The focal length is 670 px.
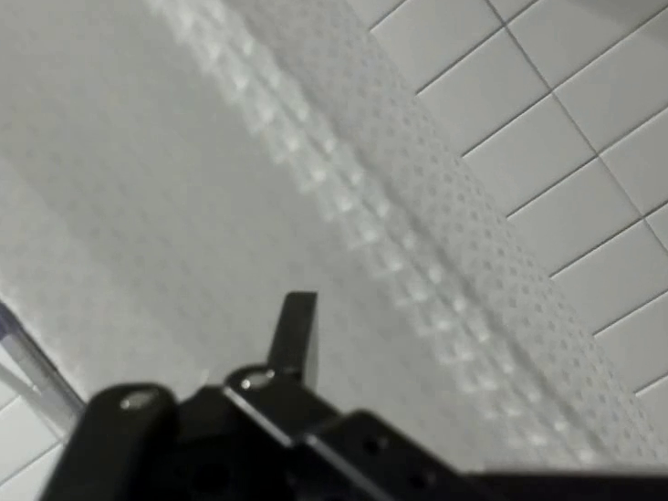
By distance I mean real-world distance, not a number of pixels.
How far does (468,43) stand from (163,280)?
0.593 meters

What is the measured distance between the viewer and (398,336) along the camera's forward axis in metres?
0.188

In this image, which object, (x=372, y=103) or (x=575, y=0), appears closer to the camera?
(x=372, y=103)

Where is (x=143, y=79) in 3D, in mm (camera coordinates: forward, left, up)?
(206, 57, 51)

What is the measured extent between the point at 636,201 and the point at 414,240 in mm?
614

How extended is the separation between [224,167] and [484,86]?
1.921 feet

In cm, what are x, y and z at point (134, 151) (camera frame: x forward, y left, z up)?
(22.1, 6.4, 3.2)

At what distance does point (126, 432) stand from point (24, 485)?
899 millimetres

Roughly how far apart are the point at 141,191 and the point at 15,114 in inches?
1.92

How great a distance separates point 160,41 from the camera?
19.2cm

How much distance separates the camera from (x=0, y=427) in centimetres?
86.9

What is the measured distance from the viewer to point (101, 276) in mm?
229

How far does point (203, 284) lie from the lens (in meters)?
0.223

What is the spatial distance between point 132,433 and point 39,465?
0.867 metres

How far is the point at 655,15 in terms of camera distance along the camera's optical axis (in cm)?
66.2

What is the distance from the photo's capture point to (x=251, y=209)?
0.205 metres

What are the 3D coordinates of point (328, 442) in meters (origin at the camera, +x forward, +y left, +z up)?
(0.091, 0.001, -0.026)

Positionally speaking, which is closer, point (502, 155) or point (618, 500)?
point (618, 500)

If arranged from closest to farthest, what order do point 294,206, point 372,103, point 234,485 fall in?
point 234,485 → point 294,206 → point 372,103

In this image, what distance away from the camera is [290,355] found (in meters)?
0.127

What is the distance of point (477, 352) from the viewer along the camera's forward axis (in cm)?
16.8

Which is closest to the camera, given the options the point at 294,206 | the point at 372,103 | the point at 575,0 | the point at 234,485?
the point at 234,485

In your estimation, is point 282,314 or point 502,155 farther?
point 502,155
